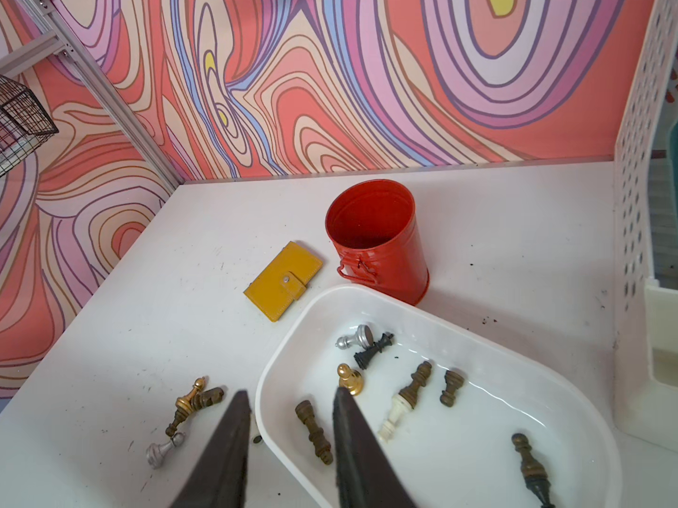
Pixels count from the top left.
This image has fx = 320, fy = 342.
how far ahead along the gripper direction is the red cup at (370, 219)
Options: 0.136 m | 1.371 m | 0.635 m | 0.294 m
0.294 m
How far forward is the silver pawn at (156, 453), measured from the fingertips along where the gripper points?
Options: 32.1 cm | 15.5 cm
15.5 cm
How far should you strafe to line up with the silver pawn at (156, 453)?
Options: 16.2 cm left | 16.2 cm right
16.2 cm left
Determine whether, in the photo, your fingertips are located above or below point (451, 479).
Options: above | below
above
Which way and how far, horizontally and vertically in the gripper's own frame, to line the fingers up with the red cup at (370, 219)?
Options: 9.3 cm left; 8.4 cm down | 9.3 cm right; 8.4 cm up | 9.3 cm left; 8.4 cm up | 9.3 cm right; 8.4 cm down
9.3 cm right; 8.4 cm down
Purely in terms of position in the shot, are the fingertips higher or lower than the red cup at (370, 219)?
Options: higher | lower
lower
